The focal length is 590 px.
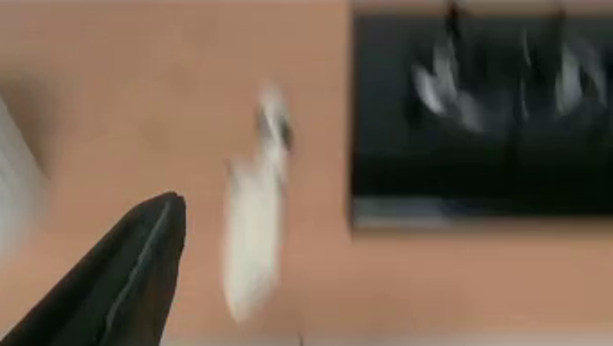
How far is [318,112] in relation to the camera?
62.0 cm

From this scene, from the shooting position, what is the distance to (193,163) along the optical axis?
57.2 cm

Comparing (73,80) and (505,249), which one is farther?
(73,80)

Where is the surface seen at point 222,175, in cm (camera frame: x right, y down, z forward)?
(-7.6, 0.3, 55.6)

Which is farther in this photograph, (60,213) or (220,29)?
(220,29)

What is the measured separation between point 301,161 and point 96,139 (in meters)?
0.210

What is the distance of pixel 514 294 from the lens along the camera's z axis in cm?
43.8

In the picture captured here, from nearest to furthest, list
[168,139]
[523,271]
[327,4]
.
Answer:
[523,271] < [168,139] < [327,4]

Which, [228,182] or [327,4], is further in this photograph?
[327,4]

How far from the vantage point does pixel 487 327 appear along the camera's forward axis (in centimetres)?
42.6

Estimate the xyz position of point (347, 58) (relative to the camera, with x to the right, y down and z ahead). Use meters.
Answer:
(0.049, -0.132, 0.694)

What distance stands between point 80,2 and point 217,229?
485mm

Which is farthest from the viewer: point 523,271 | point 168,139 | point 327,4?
point 327,4

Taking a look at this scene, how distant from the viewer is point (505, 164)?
0.541m

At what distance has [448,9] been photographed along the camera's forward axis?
2.468 feet

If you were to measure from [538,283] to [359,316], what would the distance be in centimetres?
14.4

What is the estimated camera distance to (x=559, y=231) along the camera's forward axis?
0.478 metres

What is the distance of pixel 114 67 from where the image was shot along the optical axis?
0.707 m

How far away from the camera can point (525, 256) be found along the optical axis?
46.2cm

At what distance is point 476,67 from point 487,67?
1.2 cm

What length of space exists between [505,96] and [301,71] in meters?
0.228

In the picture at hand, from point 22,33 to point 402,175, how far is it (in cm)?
53.6

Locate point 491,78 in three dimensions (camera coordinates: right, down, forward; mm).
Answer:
(201, -103, 632)
